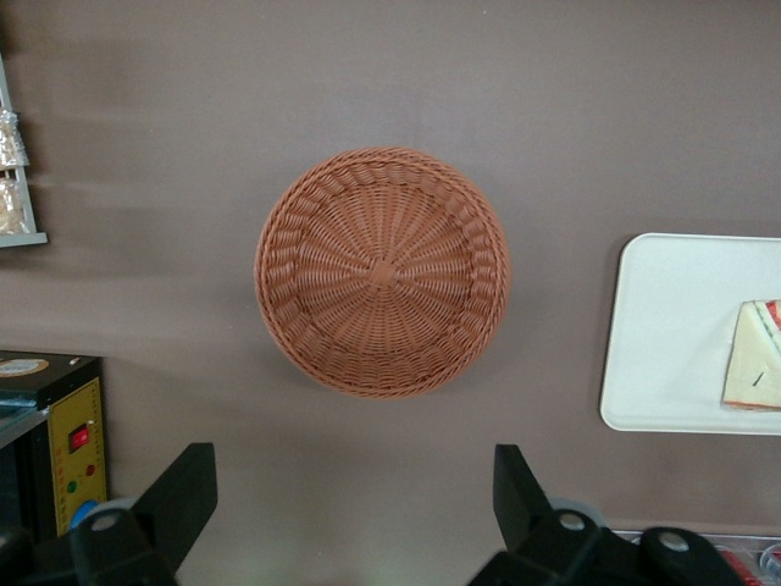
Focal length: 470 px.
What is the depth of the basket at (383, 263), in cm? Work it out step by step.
Actual span ≈ 28.9 cm
Opposite edges: (255, 273), (508, 273)
Span in the image = 508 - 255 = 253 px
Distance from the camera = focal length · actual span / span in the image = 470 · 28.9 / 253 = 53.7 cm
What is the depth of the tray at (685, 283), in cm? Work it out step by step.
Actual span ≈ 26.5 cm
Opposite edges: (690, 431), (695, 236)
Span in the image = √((695 - 690)² + (431 - 236)²) = 195 px
Distance from the camera = focal length · actual span / span in the image = 470 · 26.5 / 195 = 63.9 cm
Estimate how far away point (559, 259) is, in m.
0.598
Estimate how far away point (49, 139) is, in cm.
56.5
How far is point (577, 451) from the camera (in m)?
0.651
